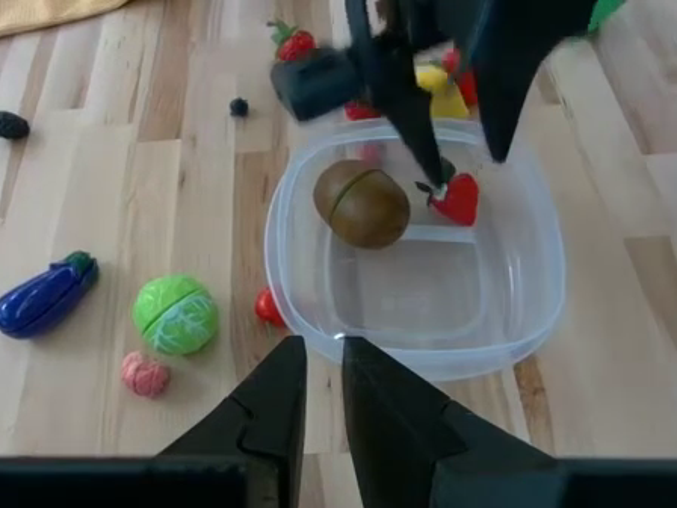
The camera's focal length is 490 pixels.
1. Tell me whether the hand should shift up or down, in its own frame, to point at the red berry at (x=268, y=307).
down
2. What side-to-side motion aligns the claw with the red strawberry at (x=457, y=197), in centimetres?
right by 10 centimetres
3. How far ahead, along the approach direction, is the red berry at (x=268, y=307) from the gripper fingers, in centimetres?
19 centimetres
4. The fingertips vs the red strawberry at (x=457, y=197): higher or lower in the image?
lower
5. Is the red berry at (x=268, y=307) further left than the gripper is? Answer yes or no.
yes
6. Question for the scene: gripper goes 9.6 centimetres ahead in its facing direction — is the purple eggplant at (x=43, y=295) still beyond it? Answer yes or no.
yes
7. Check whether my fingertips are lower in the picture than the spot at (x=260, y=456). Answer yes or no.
no
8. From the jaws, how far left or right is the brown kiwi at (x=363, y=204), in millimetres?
right by 37 millimetres
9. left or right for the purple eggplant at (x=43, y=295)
left
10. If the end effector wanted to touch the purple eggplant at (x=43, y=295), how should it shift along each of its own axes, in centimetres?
left by 17 centimetres, down by 6 centimetres and forward by 19 centimetres
